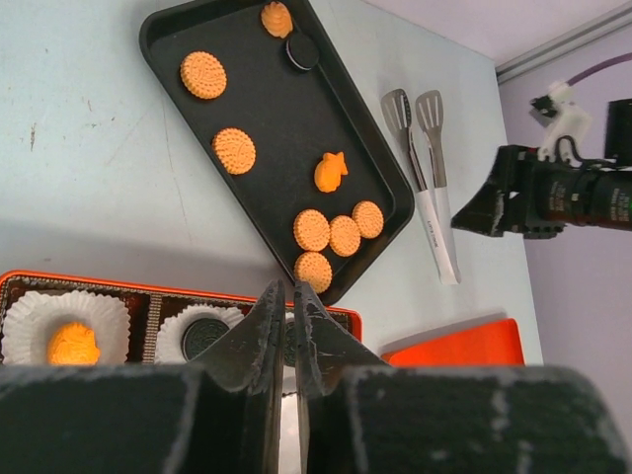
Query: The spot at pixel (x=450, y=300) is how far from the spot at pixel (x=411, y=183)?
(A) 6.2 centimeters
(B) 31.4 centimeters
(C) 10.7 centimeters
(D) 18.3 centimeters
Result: D
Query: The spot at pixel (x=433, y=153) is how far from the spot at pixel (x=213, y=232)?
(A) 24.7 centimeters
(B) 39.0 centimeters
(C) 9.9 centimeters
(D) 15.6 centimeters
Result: B
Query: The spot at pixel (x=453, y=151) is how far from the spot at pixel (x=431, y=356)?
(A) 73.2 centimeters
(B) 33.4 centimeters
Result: B
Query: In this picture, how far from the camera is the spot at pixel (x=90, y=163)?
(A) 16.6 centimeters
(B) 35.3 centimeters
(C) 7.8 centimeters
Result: B
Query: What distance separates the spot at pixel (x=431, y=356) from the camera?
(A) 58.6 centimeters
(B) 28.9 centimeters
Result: A
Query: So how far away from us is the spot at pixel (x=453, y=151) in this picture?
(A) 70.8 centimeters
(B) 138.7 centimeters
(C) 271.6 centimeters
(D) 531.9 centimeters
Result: A
